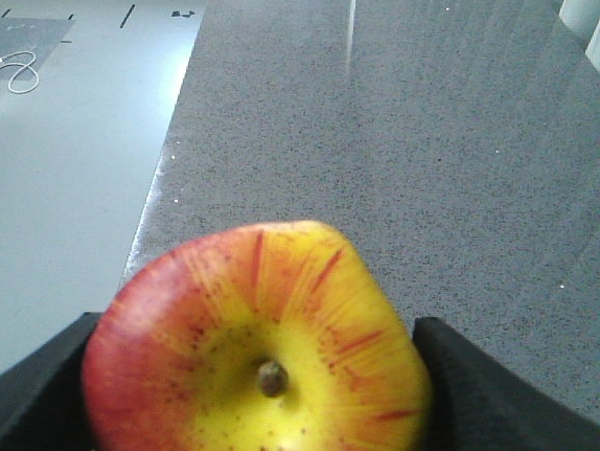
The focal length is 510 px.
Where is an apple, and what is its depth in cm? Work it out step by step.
Position in the image: (252, 364)
Edge pixels: (85, 355), (418, 355)
Apparent span = 418 - 85 = 333 px
Physical span ≈ 6.2 cm
Depth = focal length × physical span / apparent span = 510 × 6.2 / 333 = 9.5 cm
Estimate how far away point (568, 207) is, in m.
0.61
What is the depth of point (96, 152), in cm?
207.0
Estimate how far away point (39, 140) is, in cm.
213.2
